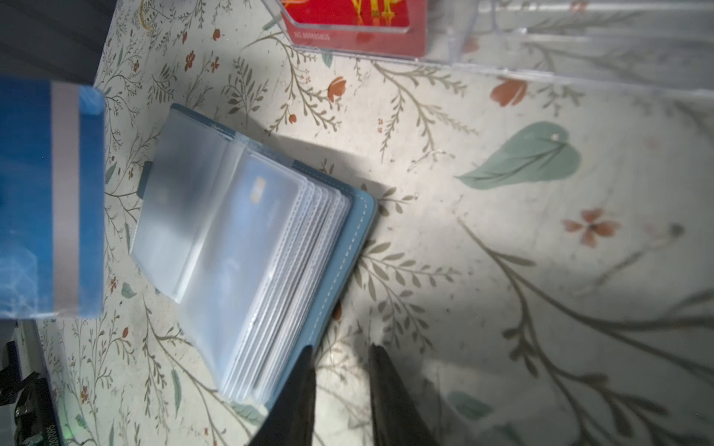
Going by the picture, should the bright blue credit card near 50,197 be shifted right or left to make it more off-centre? -> left
Seen from the camera, would moving rightward make the gripper's sideways miss of the bright blue credit card near 50,197 worse? -> yes
